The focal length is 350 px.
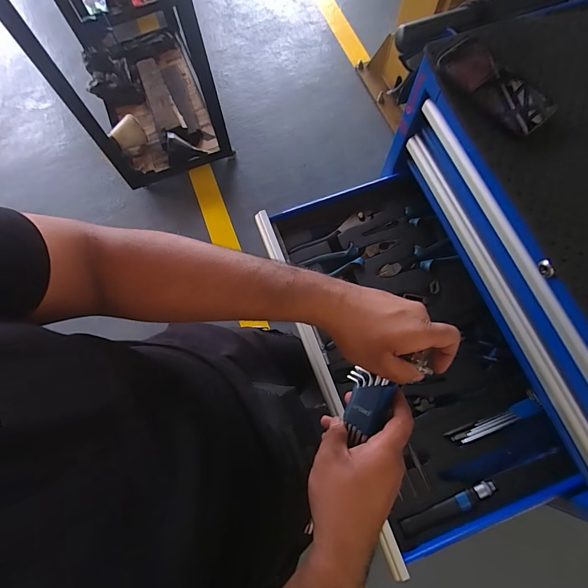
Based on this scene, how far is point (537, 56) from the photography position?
1.599 ft

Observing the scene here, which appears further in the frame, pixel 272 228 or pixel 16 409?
pixel 272 228

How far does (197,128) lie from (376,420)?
1.568 metres

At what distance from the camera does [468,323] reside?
0.617 metres

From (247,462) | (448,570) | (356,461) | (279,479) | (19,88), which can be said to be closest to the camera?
(356,461)

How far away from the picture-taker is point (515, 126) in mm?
445

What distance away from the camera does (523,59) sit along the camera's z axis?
479mm

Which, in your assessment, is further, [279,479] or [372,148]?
[372,148]

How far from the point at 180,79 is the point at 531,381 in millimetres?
1856

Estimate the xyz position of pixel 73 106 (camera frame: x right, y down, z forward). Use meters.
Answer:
(-0.657, -0.558, 1.029)

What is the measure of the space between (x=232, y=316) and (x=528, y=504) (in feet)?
1.748

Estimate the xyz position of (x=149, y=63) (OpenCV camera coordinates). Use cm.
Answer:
(-67.3, -107.8, 161.5)

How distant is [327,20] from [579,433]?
2.310 meters

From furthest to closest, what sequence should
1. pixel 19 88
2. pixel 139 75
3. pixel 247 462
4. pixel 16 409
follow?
pixel 19 88, pixel 139 75, pixel 247 462, pixel 16 409

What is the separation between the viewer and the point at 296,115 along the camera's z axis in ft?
5.644

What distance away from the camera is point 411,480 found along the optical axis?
0.539 m

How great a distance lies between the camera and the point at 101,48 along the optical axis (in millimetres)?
1592

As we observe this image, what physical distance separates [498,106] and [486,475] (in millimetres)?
542

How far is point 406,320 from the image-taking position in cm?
31.7

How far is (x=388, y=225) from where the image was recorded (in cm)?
67.0

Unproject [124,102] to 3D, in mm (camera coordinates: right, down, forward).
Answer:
(-788, -887, 1605)

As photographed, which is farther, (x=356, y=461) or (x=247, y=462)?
(x=247, y=462)

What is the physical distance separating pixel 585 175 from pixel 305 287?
377 millimetres
